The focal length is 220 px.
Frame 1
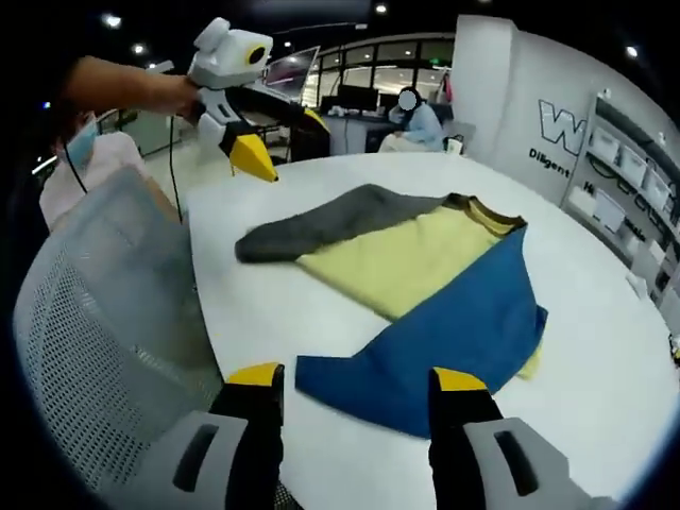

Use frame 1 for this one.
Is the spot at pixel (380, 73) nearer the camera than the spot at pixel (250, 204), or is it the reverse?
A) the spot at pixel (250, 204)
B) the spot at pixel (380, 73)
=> A) the spot at pixel (250, 204)
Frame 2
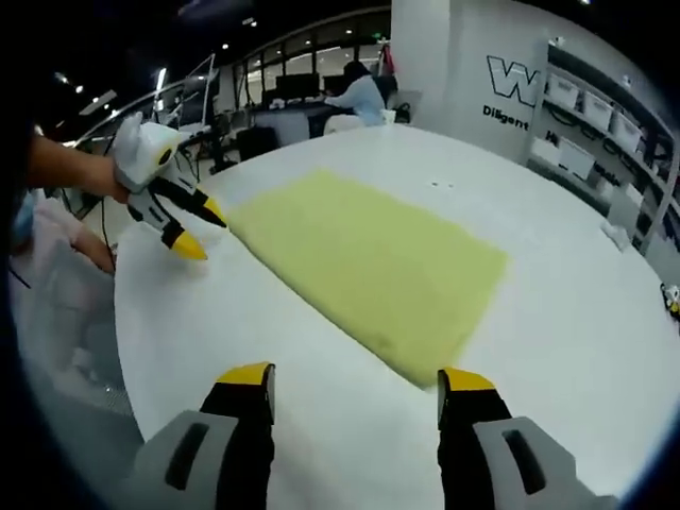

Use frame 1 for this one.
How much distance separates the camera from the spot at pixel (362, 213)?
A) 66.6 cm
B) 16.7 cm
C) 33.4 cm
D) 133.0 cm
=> C) 33.4 cm
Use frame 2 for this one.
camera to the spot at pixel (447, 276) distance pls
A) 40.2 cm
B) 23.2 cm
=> B) 23.2 cm
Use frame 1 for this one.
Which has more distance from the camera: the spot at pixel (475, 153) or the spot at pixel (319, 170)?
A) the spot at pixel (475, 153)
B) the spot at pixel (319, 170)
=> A) the spot at pixel (475, 153)
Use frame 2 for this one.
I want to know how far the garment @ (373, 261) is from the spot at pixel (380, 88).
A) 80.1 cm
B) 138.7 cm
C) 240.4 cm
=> C) 240.4 cm
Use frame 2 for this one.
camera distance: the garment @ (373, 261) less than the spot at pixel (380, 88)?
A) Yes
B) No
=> A) Yes
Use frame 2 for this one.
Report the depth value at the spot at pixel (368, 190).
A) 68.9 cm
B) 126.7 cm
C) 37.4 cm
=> C) 37.4 cm
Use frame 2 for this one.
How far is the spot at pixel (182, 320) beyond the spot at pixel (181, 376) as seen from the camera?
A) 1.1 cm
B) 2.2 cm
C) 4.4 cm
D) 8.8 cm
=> C) 4.4 cm
